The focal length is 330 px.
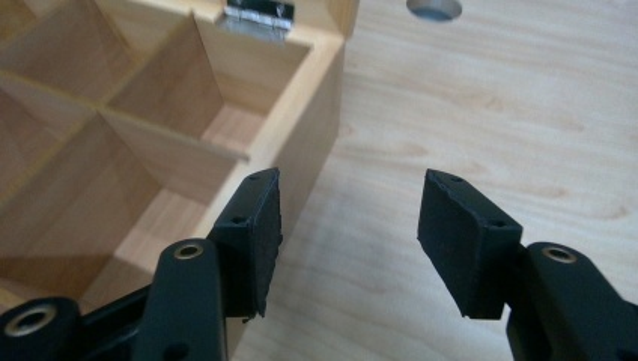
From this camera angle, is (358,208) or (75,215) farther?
(358,208)

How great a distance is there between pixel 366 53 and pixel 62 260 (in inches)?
9.26

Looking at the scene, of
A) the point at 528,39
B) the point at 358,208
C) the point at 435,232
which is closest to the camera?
the point at 435,232

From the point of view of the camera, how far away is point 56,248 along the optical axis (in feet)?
0.45

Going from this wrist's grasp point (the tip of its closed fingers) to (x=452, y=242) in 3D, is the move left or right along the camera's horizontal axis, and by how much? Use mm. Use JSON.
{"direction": "right", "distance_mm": 25}

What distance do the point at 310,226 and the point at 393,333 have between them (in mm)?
69

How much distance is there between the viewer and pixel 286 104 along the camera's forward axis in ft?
0.44

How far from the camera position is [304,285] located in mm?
169

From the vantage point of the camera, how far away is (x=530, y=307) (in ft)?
0.21

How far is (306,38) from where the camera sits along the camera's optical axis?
15.5 centimetres

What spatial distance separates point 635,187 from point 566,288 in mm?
206

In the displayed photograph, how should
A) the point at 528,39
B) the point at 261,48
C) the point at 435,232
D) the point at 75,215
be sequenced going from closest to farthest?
the point at 435,232 → the point at 75,215 → the point at 261,48 → the point at 528,39

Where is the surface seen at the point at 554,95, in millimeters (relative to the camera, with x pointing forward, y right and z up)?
(237, 172, 62)

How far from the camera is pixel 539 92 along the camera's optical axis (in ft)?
0.78

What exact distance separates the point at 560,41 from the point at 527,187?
157mm

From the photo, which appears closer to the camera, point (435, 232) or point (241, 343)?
point (435, 232)

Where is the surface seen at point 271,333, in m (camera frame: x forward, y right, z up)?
(0.157, -0.023, -0.074)

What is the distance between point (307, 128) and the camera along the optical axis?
14.7 cm

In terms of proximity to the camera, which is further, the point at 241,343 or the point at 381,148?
the point at 381,148

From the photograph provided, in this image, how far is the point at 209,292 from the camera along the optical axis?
55 millimetres

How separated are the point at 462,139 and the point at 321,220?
0.11m

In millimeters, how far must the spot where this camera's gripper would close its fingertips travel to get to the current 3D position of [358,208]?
80

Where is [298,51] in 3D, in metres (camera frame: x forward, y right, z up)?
(0.158, -0.010, 0.062)

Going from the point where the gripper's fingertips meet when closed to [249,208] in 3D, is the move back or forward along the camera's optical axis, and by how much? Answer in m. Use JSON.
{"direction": "back", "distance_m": 0.037}

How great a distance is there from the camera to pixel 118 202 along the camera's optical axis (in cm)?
16.1

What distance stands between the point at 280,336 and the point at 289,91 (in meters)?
0.11

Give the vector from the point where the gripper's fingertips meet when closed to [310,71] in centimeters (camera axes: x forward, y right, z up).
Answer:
(3.1, -1.2, 5.4)
